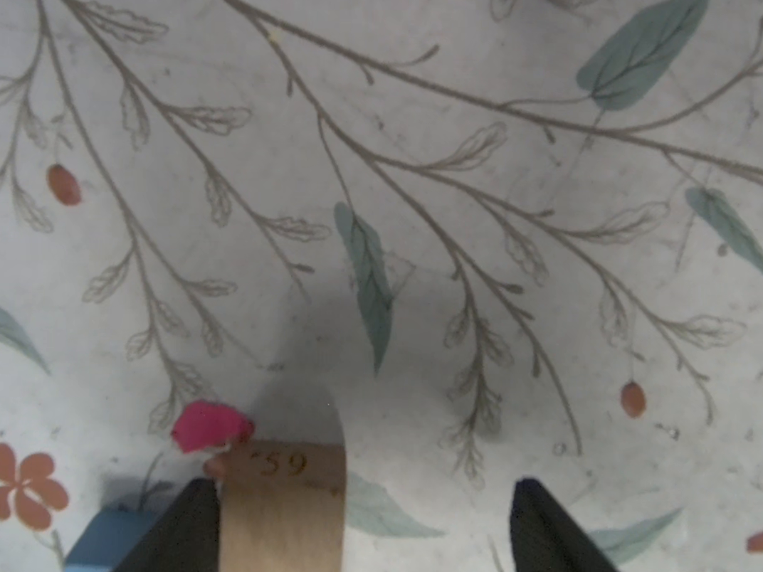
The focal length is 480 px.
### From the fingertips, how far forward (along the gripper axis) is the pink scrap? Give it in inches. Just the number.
0.5

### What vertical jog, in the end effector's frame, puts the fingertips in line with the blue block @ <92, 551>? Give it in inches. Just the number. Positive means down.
0.4

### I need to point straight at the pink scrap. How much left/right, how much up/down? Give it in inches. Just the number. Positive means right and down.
(-1.3, -0.2)

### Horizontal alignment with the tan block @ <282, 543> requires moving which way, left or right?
left

